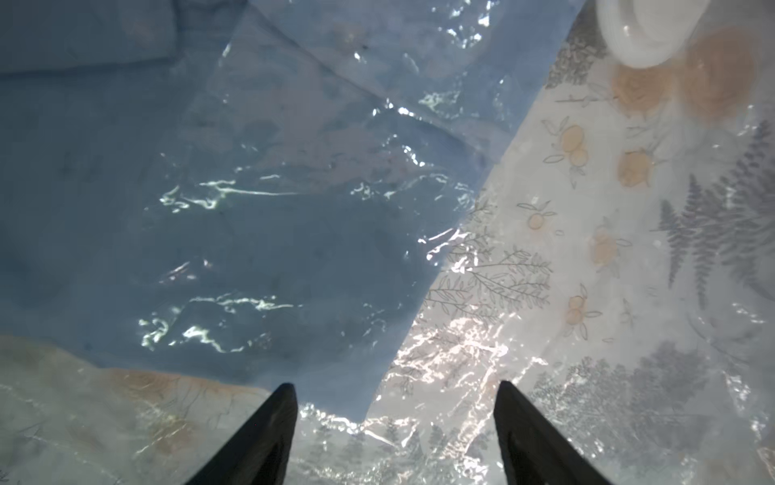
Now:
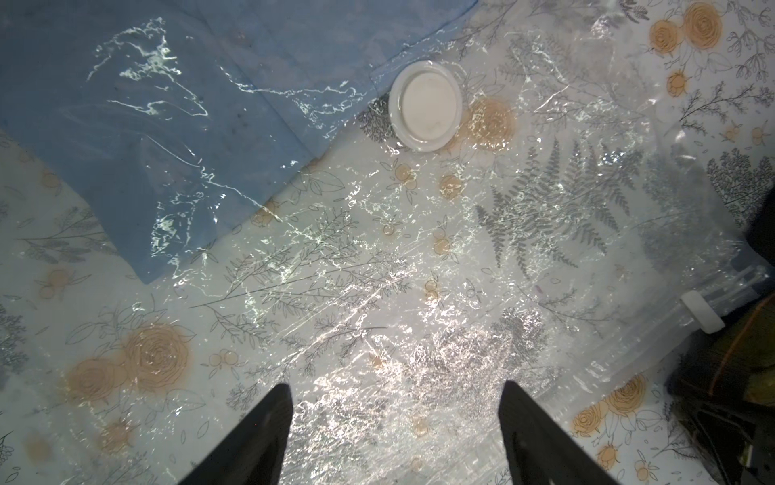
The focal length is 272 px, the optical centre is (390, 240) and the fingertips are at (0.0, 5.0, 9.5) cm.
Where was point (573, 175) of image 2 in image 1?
out of view
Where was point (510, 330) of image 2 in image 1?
[661, 369]
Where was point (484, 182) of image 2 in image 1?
[683, 166]
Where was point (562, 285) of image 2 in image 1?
[744, 320]
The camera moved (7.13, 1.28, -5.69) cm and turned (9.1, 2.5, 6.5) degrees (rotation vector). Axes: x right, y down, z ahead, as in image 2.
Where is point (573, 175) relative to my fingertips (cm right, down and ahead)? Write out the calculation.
Same point in image 1: out of view, so can't triangulate
Estimated depth ≈ 22.3 cm
Right of the camera ≈ 15.1 cm
Down from the camera ≈ -5.0 cm
Offset = (right, down, depth) - fingertips = (15.1, -5.0, 22.3) - (0.0, 5.0, 9.5) = (15.1, -10.0, 12.8) cm
If I closed now, would that point be between the fingertips? no
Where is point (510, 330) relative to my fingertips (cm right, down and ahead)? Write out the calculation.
Same point in image 1: (661, 369)
Lens distortion: small
Corrected for the turn = (661, 369) rotated by (-9.1, -2.5, -6.5) degrees = (675, 386)
Disparity in x = 675 - 510 = 165 px
Pixels from centre = 675 - 390 = 285 px
Depth = (focal length * move right - pixels from centre * move ahead) / disparity = (272 * 7.13 - 285 * (-5.69)) / 165 = (1939.36 - (-1621.65)) / 165 = 3561.01 / 165 = 21.6 cm
Right of the camera ≈ 9.5 cm
Down from the camera ≈ 6.7 cm
Offset = (right, down, depth) - fingertips = (9.5, 6.7, 21.6) - (0.0, 5.0, 9.5) = (9.5, 1.7, 12.1) cm
If I closed now, would that point be between the fingertips? no
